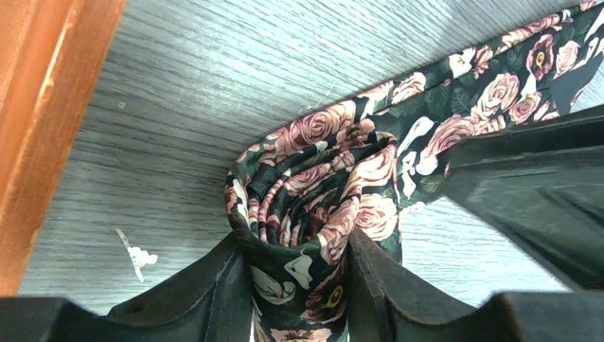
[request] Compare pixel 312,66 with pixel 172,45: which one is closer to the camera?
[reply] Pixel 172,45.
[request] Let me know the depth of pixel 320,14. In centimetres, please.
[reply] Approximately 13.8 centimetres.
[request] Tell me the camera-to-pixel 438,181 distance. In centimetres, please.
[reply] Approximately 19.2 centimetres.
